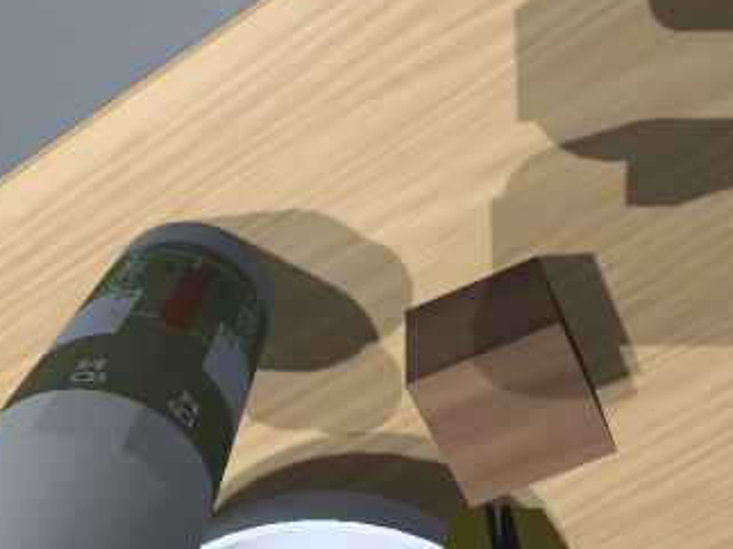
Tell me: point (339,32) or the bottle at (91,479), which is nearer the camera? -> The bottle at (91,479) is nearer.
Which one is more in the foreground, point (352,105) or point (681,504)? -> Point (352,105), I think.
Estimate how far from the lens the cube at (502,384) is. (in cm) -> It's roughly 21.8 centimetres from the lens.
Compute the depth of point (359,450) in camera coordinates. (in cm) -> 27.9 centimetres or so.
